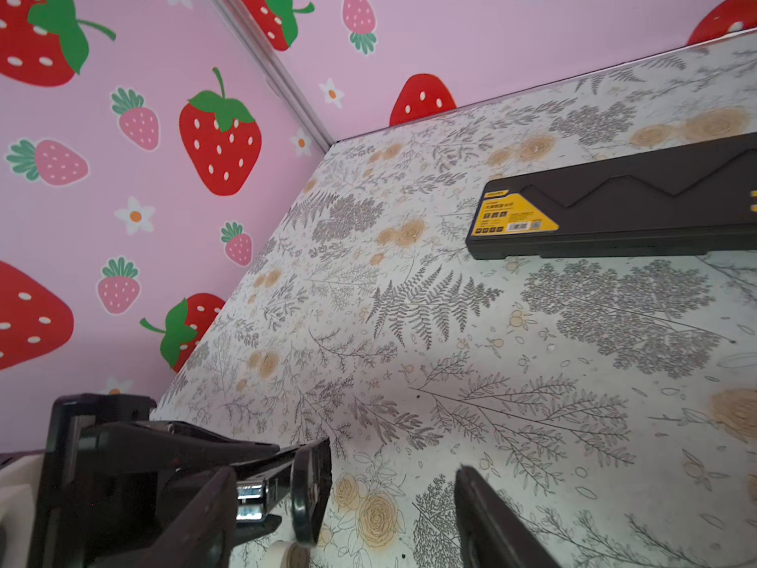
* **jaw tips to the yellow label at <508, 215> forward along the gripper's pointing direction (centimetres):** 27.4
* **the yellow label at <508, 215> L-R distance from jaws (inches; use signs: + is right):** 6.6
